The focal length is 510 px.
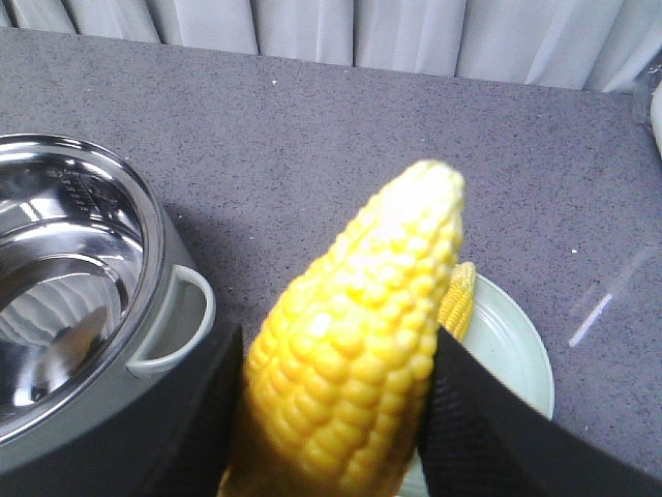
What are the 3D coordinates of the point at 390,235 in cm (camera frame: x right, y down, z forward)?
(1.2, 0.0, 10.3)

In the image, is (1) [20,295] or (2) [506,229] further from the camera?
(2) [506,229]

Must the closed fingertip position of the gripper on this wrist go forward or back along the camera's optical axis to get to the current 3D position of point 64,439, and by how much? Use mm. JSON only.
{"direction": "forward", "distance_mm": 195}

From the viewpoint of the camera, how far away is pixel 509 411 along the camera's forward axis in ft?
0.264

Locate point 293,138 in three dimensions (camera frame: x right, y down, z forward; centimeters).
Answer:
(-4.1, -10.8, 58.2)

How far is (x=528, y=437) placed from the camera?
0.073 m

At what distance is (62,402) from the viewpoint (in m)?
0.297

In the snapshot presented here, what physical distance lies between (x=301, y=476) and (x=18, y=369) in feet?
1.298

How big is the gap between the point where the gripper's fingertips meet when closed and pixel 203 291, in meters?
0.228

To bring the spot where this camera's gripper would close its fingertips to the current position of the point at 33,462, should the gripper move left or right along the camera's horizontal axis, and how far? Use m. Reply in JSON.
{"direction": "left", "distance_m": 0.037}

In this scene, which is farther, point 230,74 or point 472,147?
point 230,74

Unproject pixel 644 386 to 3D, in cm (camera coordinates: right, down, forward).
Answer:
(25.6, 12.4, 42.0)

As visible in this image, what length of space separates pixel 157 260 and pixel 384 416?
0.274 metres

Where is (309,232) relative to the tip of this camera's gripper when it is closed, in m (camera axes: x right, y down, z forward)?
(-0.020, -0.031, 0.385)

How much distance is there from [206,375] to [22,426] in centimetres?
26.7

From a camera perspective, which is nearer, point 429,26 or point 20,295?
point 20,295

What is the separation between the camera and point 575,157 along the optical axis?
55.5cm

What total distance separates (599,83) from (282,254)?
0.431 m

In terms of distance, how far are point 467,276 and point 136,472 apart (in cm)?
38.6

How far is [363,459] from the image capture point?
0.097 m

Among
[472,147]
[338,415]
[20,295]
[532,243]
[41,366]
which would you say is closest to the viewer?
[338,415]

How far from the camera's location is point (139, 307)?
32.6cm

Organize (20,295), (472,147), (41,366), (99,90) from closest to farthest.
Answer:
(41,366)
(20,295)
(472,147)
(99,90)

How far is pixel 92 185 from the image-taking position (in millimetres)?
401

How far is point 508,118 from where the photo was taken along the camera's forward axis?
23.30 inches

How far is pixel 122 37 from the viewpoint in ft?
2.242

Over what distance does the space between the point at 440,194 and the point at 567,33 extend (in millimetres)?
563
